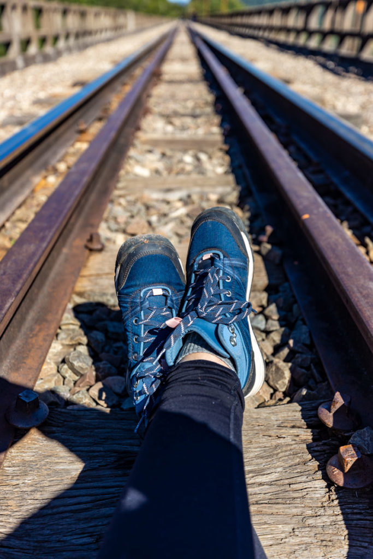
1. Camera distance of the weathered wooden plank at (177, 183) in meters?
3.44 metres.
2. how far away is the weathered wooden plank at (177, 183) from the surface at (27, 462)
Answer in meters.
1.91 metres.
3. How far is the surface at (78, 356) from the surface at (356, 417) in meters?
0.80 metres.
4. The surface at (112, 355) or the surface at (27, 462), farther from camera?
The surface at (112, 355).
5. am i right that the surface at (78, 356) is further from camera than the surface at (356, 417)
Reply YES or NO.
YES.
